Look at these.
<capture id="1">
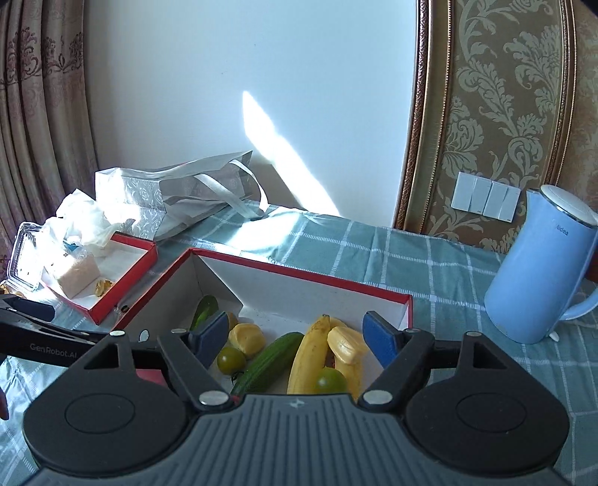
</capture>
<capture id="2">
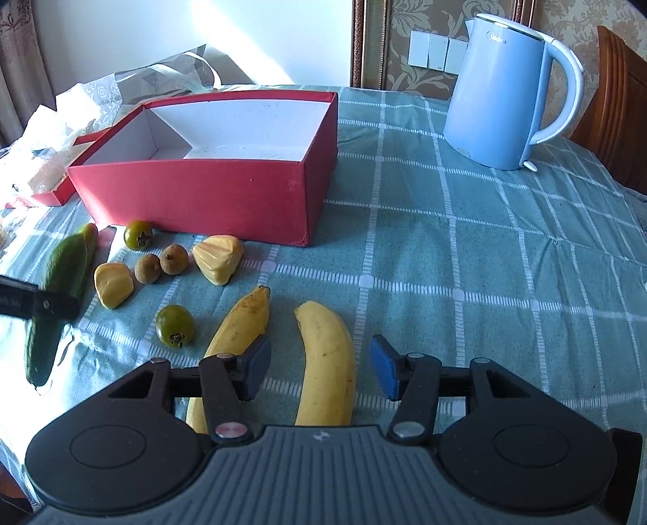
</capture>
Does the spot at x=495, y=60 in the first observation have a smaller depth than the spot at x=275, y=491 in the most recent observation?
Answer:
no
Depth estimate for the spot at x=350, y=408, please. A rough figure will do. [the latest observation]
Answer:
approx. 182 mm
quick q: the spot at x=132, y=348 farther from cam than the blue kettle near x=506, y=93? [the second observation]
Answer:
no
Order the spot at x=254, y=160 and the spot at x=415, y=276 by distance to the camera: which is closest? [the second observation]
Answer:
the spot at x=254, y=160
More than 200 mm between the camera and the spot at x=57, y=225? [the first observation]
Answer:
yes
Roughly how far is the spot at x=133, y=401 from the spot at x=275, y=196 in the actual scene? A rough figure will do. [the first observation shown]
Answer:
approx. 819 mm
